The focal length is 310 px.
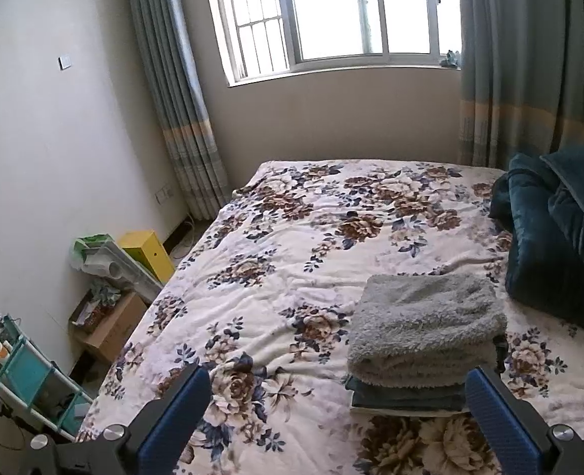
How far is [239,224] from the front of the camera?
1303mm

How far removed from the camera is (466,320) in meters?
0.491

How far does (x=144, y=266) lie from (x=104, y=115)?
96.6cm

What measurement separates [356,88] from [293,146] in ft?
1.786

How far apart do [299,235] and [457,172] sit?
85.6 cm

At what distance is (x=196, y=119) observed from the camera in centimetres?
181.7

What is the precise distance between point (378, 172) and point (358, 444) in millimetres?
1214

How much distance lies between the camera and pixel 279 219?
1.260 metres

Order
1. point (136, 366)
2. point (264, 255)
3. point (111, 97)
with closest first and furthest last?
point (136, 366) → point (264, 255) → point (111, 97)

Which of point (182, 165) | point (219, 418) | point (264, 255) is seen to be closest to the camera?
point (219, 418)

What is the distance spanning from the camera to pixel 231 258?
3.689 feet

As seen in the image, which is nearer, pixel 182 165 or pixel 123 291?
pixel 123 291

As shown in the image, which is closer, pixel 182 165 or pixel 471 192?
pixel 471 192

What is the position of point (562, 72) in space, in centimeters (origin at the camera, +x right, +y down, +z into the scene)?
(129.1, -91.1, 93.7)

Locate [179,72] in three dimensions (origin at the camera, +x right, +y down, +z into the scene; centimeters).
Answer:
(-70.9, -101.6, 162.3)

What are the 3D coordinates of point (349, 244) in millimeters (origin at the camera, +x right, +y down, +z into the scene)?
(198, 23, 1052)

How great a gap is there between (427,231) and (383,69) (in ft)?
3.199

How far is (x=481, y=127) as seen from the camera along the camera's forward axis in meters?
1.329

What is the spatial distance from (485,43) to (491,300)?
135.4cm

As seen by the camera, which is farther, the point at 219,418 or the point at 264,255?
the point at 264,255

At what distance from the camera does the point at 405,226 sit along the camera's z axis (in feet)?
3.521

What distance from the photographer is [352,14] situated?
1.436 m

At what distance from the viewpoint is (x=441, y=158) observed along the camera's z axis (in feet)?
5.235
